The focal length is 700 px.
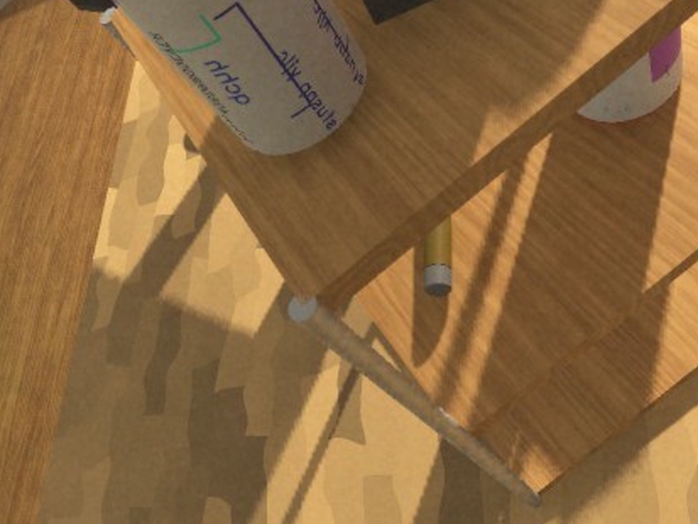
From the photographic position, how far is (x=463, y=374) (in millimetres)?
419

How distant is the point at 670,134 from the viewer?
17.06 inches

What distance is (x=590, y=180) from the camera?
1.452 feet

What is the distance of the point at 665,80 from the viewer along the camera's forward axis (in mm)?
425

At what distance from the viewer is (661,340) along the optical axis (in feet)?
1.853

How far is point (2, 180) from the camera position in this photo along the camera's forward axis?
2.389 meters

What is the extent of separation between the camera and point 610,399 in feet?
1.838

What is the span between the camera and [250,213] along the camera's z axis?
0.283 meters

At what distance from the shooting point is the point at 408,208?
0.821ft
